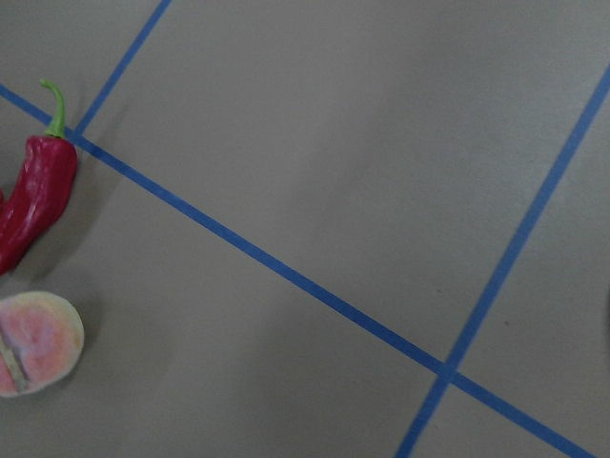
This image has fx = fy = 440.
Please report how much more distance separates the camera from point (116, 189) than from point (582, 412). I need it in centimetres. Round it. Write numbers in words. nine centimetres
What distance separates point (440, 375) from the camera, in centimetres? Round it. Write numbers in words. thirty-four centimetres
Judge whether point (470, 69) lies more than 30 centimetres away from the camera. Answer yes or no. yes
